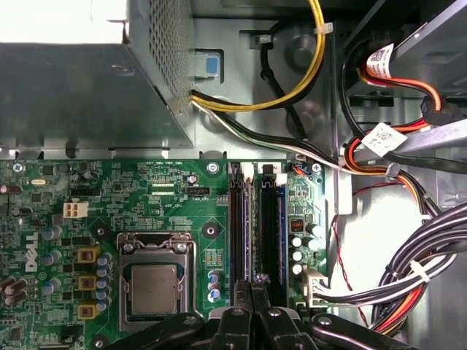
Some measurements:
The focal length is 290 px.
### Measure the grey power supply box at (81, 95) to the processor socket at (155, 288), straight line. Give it in centimetres.
Around 14.0 centimeters, point to point.

### Is the processor socket's width bigger than 6 centimeters? Reply YES or NO.
NO

### Find the depth of the green motherboard. Give it in centimetres.
About 20.1 centimeters from the camera.

### Is the processor socket or the grey power supply box the nearer one?
The grey power supply box is nearer.

